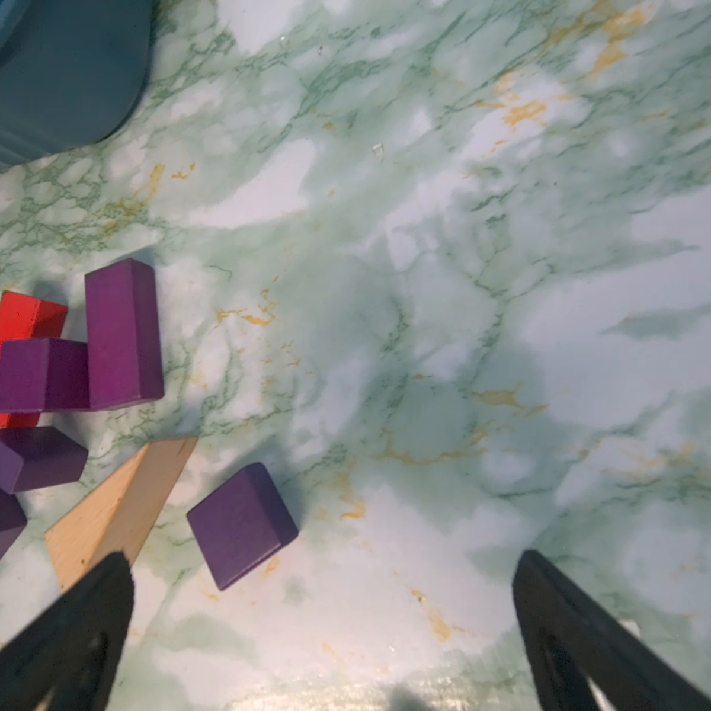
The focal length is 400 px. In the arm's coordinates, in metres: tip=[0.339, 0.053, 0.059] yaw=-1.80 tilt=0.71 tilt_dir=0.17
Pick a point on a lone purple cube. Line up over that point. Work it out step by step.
Lone purple cube: at (241, 532)
Spot straight below the gripper: (358, 525)
Offset right in the image ≈ -0.038 m
Offset up in the image ≈ -0.003 m
Image right, in the arm's axes = (cos(yaw), sin(yaw)) = (cos(-1.80), sin(-1.80)) = (-0.227, -0.974)
Image up, in the arm's axes = (-sin(yaw), cos(yaw)) = (0.974, -0.227)
Move = offset right * image right + offset up * image up = -0.038 * (-0.227, -0.974) + (-0.003) * (0.974, -0.227) = (0.006, 0.038) m
New position = tip + move = (0.339, 0.053) + (0.006, 0.038) = (0.345, 0.091) m
Length of the move = sqrt(0.006^2 + 0.038^2) = 0.038 m
Already lined up (within 0.02 m)? 0.038 >= 0.02, so no
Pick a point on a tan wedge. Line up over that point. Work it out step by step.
Tan wedge: at (121, 511)
Spot straight below the gripper: (358, 525)
Offset right in the image ≈ -0.083 m
Offset up in the image ≈ 0.002 m
Image right, in the arm's axes = (cos(yaw), sin(yaw)) = (cos(-1.80), sin(-1.80)) = (-0.227, -0.974)
Image up, in the arm's axes = (-sin(yaw), cos(yaw)) = (0.974, -0.227)
Move = offset right * image right + offset up * image up = -0.083 * (-0.227, -0.974) + 0.002 * (0.974, -0.227) = (0.021, 0.080) m
New position = tip + move = (0.339, 0.053) + (0.021, 0.080) = (0.360, 0.133) m
Length of the move = sqrt(0.021^2 + 0.080^2) = 0.083 m
Already lined up (within 0.02 m)? 0.083 >= 0.02, so no
